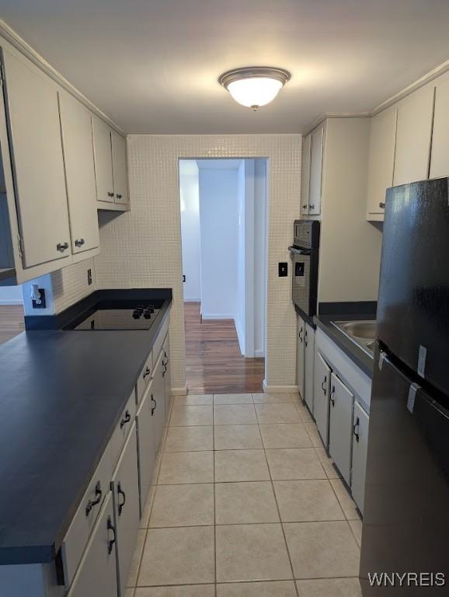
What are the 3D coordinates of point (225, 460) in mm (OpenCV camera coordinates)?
(8, 1102, 2822)

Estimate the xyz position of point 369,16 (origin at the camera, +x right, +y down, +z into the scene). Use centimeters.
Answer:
(47, -92, 136)

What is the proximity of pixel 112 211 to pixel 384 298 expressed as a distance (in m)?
2.34

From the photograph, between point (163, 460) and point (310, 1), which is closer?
point (310, 1)

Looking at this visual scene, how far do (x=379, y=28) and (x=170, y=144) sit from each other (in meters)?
2.19

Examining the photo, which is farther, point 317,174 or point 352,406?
point 317,174

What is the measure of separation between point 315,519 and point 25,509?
1702mm

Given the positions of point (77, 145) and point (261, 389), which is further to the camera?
point (261, 389)

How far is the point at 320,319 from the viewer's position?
295 cm

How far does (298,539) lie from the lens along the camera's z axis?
6.98 feet

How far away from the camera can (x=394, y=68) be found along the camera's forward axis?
73.8 inches

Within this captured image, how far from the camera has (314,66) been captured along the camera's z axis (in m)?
1.82

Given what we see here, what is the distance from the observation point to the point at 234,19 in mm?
1357

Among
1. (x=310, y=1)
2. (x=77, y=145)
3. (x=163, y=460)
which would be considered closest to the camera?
(x=310, y=1)

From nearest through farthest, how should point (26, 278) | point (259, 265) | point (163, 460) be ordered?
point (26, 278) → point (163, 460) → point (259, 265)

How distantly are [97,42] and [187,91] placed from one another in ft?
2.25

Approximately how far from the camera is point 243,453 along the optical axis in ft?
9.51

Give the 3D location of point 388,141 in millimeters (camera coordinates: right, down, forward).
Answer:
(986, -939, 2490)

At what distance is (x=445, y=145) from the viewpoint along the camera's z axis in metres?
1.88

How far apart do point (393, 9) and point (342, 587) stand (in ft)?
7.42

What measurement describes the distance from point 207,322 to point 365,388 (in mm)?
4561

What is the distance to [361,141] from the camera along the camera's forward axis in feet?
9.17

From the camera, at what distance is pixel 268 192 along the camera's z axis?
3.50 meters
